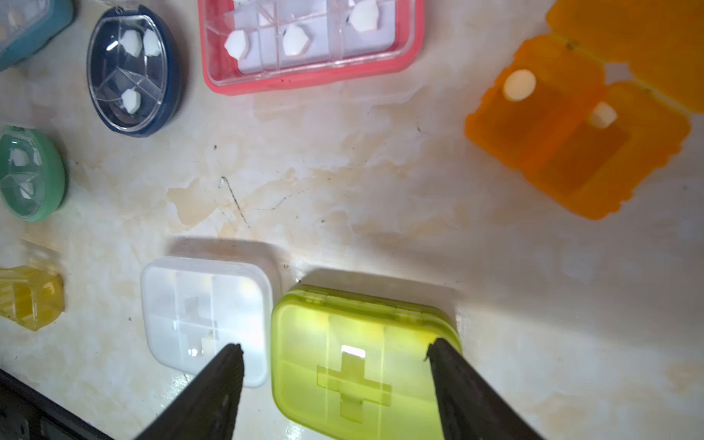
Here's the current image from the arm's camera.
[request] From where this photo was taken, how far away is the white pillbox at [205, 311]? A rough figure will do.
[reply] ~0.16 m
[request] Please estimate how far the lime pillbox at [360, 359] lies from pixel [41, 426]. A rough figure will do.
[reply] ~0.38 m
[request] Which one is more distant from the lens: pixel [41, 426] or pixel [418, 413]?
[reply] Pixel [41, 426]
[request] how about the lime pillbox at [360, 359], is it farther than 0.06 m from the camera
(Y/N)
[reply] Y
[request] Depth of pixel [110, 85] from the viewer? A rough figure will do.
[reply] ~0.17 m
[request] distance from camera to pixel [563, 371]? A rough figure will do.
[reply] ~0.13 m
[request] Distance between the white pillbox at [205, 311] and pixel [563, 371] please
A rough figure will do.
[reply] ~0.19 m
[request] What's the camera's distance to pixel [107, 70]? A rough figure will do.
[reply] ~0.16 m
